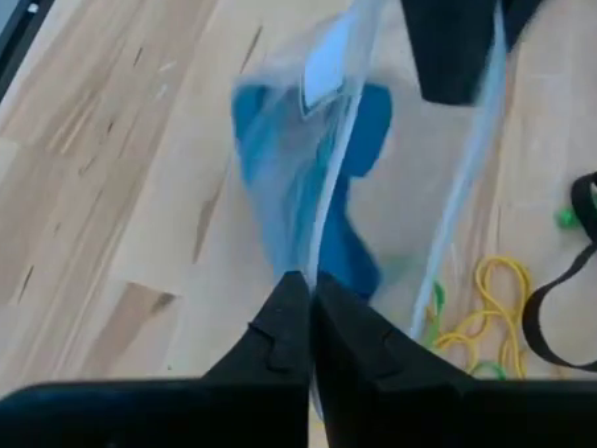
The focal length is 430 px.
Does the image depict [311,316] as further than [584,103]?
No

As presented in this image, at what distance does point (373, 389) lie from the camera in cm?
6.1

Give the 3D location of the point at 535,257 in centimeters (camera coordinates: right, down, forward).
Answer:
(15.1, 2.1, 28.3)

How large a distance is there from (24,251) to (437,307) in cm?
23.8

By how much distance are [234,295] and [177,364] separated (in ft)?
0.155

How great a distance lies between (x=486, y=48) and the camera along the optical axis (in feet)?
0.327

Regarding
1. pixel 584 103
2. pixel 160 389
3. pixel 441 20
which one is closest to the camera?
pixel 160 389

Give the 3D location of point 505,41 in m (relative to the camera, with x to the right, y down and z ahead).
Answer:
(0.047, -0.042, 0.101)

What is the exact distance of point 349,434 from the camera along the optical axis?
7.3 cm

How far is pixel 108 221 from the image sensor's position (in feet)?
0.781

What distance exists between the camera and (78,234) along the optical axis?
9.18 inches

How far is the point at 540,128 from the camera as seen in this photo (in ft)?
1.017

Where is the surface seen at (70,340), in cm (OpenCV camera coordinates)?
(-12.0, 6.1, 21.8)

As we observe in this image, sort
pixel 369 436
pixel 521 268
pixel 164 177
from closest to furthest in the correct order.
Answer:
pixel 369 436 < pixel 164 177 < pixel 521 268

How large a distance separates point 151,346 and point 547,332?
0.236 metres

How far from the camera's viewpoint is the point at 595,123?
32.0cm

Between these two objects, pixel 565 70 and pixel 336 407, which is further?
pixel 565 70

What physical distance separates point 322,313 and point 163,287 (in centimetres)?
17.1

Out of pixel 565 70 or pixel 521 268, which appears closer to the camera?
pixel 521 268

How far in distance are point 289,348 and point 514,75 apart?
0.321 metres

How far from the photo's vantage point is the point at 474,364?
25.6cm

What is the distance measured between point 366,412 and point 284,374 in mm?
15

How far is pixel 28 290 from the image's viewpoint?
221 mm
